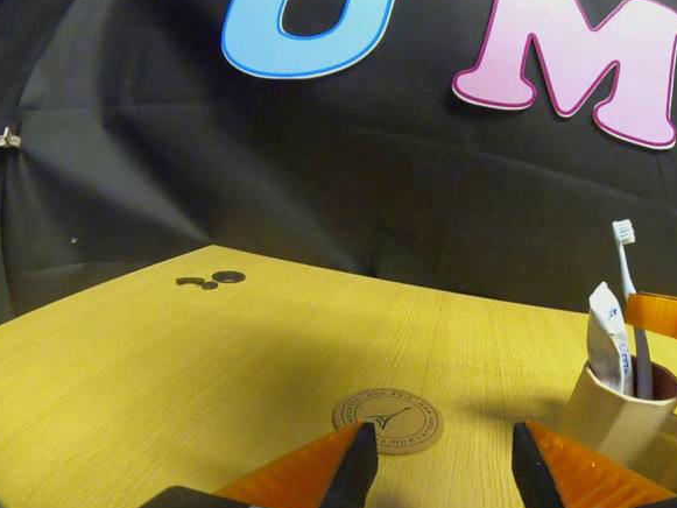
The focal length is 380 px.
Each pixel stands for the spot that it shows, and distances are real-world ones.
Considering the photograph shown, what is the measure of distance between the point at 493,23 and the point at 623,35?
0.209 m

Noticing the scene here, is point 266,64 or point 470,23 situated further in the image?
point 266,64

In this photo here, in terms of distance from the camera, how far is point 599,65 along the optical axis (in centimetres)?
38.0

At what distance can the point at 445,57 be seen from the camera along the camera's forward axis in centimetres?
44.8

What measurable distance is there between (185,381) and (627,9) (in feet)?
2.606

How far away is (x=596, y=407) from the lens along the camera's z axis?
179mm

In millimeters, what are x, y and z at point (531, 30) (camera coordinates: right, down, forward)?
(245, -373, 394)

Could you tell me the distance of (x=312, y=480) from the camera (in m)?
0.101

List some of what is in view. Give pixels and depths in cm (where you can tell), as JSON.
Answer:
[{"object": "toothbrush", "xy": [642, 367]}, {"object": "desktop", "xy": [171, 373], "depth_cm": 31.7}, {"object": "cup", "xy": [627, 420], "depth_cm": 15.9}, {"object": "round coaster", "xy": [389, 420], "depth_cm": 27.7}]

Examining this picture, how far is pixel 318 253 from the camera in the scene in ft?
2.215

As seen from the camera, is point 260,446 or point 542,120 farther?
point 542,120

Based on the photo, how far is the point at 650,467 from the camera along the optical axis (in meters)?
0.167

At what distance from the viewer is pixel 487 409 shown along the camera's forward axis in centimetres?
29.0

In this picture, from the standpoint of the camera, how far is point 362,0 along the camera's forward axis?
0.436 metres

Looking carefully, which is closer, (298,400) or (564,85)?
(298,400)

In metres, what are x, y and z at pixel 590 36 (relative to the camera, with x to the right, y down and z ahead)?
(0.333, -0.377, 0.367)

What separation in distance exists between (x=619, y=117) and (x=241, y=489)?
2.031 feet

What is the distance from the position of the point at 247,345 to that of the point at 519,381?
294 mm
